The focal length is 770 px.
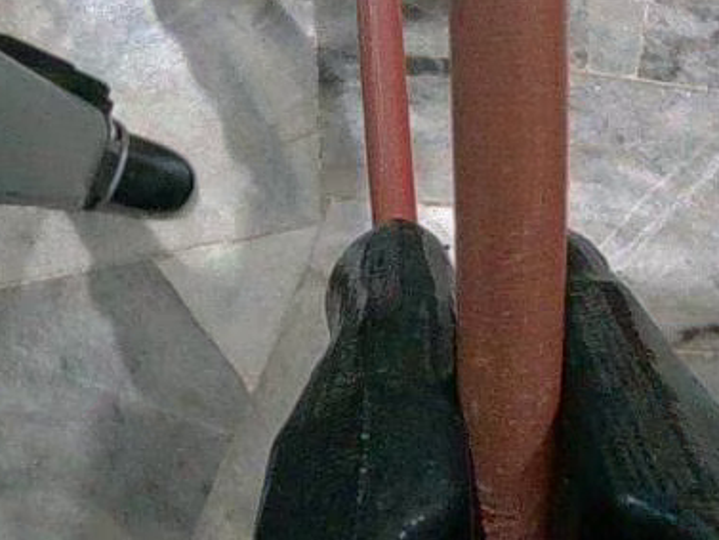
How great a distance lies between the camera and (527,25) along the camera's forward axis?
64 mm

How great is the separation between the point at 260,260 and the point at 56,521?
32.1 centimetres

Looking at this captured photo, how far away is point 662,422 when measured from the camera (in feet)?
0.201

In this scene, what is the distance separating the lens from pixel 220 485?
2.630 ft

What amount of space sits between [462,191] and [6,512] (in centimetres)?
83.1

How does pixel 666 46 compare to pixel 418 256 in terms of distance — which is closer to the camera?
pixel 418 256

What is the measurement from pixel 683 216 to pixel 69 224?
64.6cm

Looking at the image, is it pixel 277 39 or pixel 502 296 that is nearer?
pixel 502 296

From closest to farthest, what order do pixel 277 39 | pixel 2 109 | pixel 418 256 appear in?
1. pixel 418 256
2. pixel 2 109
3. pixel 277 39

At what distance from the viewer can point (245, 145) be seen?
2.541 ft

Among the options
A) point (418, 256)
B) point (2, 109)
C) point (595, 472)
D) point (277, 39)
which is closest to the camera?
point (595, 472)

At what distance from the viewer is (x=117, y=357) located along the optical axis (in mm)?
781

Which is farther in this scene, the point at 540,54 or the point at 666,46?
the point at 666,46

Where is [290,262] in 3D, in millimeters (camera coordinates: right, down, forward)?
(-68, -8, 789)

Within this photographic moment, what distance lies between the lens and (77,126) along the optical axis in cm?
41.3

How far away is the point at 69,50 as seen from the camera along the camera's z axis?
29.74 inches

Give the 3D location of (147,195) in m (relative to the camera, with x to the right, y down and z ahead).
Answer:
(-0.196, -0.070, 0.731)

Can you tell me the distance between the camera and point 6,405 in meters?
0.776

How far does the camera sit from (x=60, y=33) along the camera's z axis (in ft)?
2.473

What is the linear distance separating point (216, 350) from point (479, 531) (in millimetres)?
738

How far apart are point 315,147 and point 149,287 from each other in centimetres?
21.4

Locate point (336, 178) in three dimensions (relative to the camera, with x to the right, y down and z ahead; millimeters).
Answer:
(-22, -94, 788)

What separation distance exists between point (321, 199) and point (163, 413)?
26.4 centimetres
